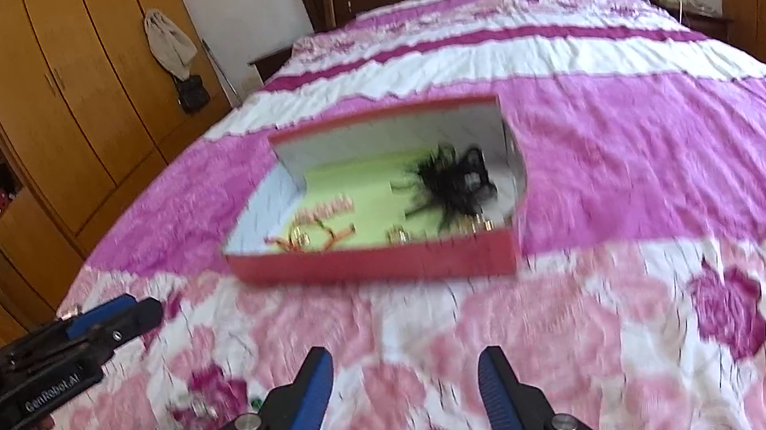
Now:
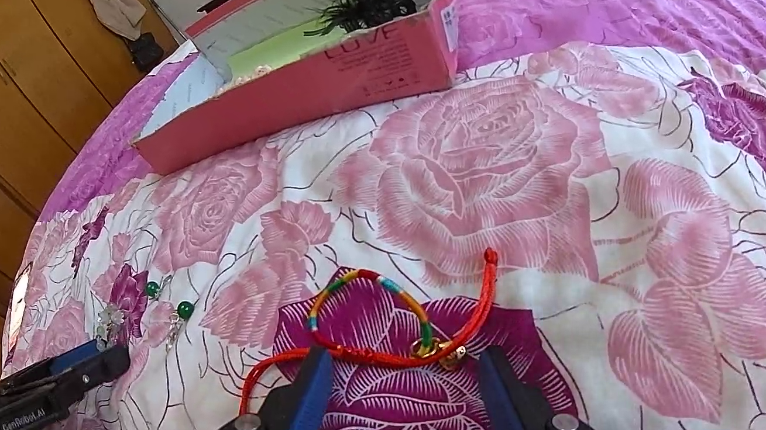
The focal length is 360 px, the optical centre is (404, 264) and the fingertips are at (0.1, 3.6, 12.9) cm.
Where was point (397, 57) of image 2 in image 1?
[479, 252]
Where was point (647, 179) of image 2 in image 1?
[641, 388]
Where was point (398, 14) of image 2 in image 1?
[474, 190]
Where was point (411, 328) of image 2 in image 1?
out of view
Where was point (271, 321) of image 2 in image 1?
out of view
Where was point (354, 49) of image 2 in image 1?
[448, 245]
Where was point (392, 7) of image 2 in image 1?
[469, 173]
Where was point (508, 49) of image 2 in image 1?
[562, 241]
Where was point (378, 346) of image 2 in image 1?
out of view
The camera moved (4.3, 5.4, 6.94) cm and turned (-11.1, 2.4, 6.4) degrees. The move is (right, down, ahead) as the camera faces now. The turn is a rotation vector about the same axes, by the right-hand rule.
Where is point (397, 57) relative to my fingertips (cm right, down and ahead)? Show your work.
Same point in image 1: (479, 252)
Lens distortion: too large to triangulate
Depth: about 17.6 cm
Right of the camera: about -0.4 cm
Down from the camera: about -11.5 cm
From the fingertips = (right, down, depth) - fingertips = (-0.4, -11.5, 17.6) - (0.1, 3.6, 12.9) = (-0.5, -15.1, 4.7) cm
Would the fingertips close on that exact spot? no
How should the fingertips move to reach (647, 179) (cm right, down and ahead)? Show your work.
Same point in image 1: (641, 388)
Lens distortion: too large to triangulate
Depth: about 10.9 cm
Right of the camera: about 9.1 cm
Down from the camera: about -3.2 cm
From the fingertips = (right, down, depth) - fingertips = (9.1, -3.2, 10.9) - (0.1, 3.6, 12.9) = (9.0, -6.8, -2.0) cm
Would the fingertips close on that exact spot? no
